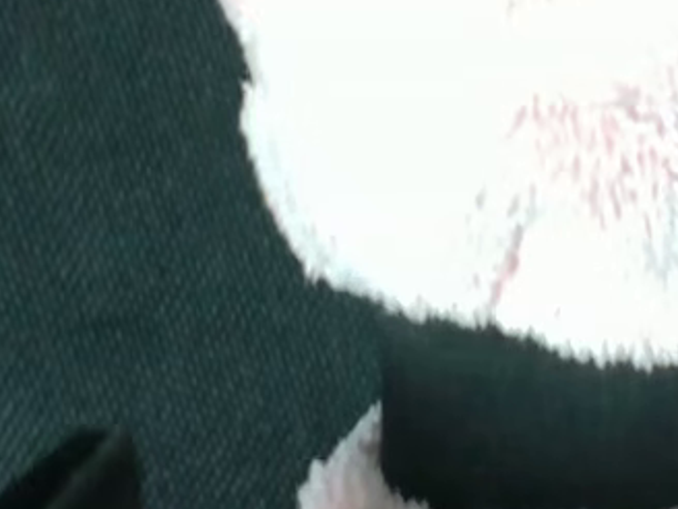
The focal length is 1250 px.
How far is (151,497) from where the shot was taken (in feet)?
0.731

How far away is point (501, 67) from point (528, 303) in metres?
0.028

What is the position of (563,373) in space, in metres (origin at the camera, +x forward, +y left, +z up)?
(0.150, -0.027, -0.014)

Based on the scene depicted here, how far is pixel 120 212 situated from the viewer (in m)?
0.213

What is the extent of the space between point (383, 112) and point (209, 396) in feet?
0.293

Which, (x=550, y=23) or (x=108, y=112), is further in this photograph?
(x=108, y=112)

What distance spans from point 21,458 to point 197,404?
0.031 m

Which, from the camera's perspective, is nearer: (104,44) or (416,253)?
(416,253)

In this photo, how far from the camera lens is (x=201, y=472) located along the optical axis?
0.725 ft

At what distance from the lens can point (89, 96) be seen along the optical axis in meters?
0.209

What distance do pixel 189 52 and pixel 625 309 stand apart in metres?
0.095

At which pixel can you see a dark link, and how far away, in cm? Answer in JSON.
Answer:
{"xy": [571, 429], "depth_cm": 15.2}

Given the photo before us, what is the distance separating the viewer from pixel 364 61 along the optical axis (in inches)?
5.58

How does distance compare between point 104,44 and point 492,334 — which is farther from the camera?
point 104,44

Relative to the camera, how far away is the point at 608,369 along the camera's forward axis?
0.148 metres

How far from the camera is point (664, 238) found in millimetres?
136

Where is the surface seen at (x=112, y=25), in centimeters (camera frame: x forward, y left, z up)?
(20.6, 3.6, 3.7)

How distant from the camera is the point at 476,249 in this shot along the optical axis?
0.142m
